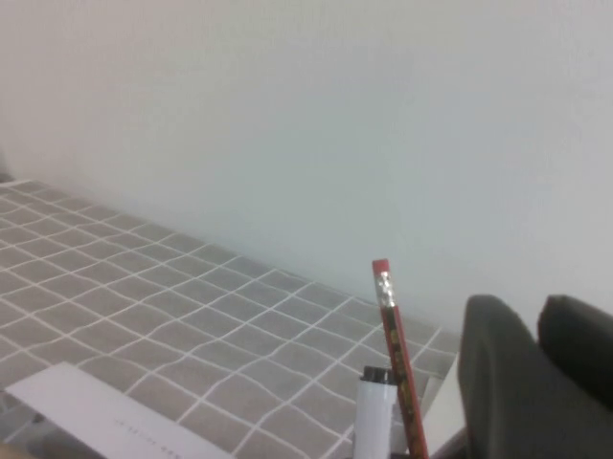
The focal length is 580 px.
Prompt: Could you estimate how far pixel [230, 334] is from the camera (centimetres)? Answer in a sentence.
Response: The z-distance from the camera to pixel [230, 334] is 50.6 cm.

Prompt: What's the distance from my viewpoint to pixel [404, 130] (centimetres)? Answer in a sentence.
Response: Along the camera's viewing axis, pixel [404, 130] is 52.5 cm out.

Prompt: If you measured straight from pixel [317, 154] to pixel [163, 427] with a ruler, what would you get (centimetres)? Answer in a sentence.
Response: Taking depth into account, pixel [317, 154] and pixel [163, 427] are 31.9 cm apart.

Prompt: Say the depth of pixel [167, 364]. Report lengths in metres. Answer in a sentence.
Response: The estimated depth of pixel [167, 364] from the camera is 0.451 m.

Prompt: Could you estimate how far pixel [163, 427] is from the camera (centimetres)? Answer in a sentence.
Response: The depth of pixel [163, 427] is 35.7 cm.

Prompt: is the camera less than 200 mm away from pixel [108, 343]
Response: No

